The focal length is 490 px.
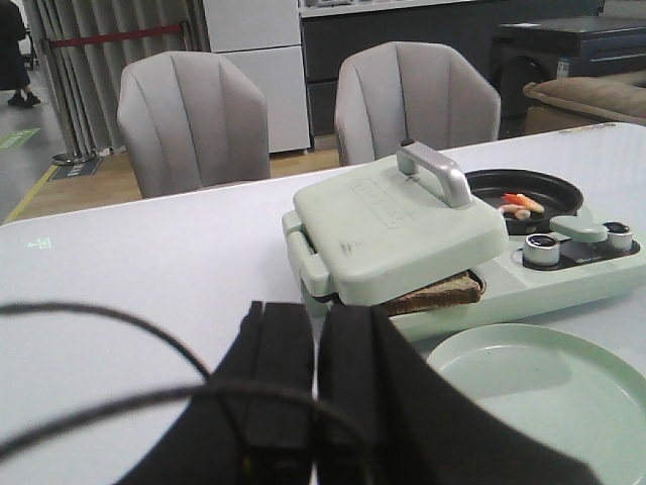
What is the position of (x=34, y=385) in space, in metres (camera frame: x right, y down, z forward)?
(-0.280, 0.160, 0.484)

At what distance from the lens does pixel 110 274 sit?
0.670m

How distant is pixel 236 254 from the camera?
695 millimetres

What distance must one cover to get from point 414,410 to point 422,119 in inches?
58.06

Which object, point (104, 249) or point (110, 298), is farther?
point (104, 249)

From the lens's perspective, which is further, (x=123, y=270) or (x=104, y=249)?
(x=104, y=249)

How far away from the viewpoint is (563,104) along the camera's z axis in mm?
1765

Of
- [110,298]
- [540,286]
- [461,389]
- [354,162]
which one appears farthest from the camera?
[354,162]

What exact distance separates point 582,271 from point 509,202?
0.143 m

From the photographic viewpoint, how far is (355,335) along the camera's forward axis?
0.104 m

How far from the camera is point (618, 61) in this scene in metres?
1.987

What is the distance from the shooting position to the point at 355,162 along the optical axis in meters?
1.389

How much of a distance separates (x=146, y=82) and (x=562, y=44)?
1.602 m

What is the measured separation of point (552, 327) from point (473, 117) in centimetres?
103.1

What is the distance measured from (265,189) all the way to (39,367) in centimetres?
48.5

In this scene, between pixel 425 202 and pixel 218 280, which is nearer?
pixel 425 202

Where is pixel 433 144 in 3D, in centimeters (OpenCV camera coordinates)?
(33.1, -22.6, 149.4)

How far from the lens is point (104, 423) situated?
1.416 ft

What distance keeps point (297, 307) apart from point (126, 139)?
1586 millimetres

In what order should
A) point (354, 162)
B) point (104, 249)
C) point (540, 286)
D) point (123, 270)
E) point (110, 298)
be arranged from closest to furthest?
point (540, 286) < point (110, 298) < point (123, 270) < point (104, 249) < point (354, 162)

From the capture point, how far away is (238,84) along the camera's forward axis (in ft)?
5.591

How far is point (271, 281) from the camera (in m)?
0.623

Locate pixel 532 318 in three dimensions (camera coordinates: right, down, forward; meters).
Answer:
(0.213, 0.101, 0.510)
